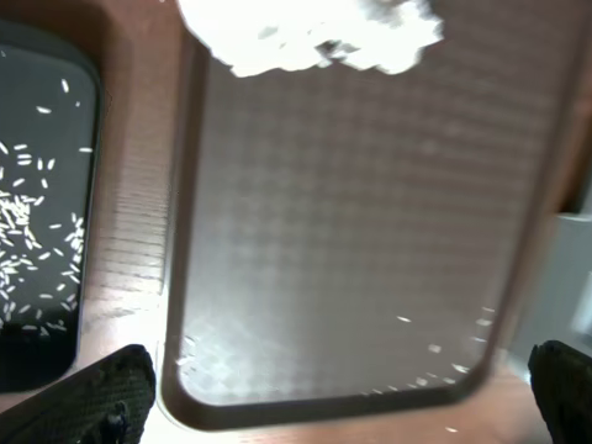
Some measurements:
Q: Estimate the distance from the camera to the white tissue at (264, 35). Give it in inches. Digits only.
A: 8.9
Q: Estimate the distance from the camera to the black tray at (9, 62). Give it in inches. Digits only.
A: 7.9
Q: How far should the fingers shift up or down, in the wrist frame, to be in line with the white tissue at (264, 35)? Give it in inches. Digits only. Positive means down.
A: -2.7
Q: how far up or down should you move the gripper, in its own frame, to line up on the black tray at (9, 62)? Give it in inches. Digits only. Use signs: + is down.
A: -2.2
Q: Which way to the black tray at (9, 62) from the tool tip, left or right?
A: left
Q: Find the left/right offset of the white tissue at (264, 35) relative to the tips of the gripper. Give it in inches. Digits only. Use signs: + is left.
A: 1.7
